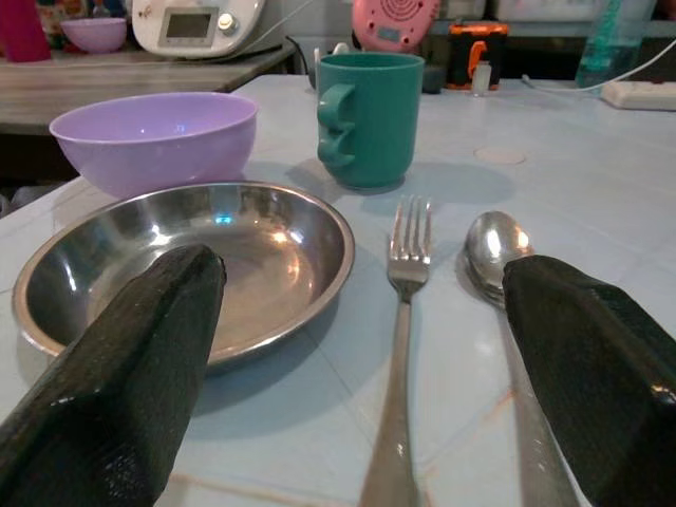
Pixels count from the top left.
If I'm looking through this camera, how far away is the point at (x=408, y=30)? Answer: About 643 millimetres
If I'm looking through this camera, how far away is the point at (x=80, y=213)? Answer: About 313 millimetres
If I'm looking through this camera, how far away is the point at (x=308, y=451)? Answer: About 152 millimetres
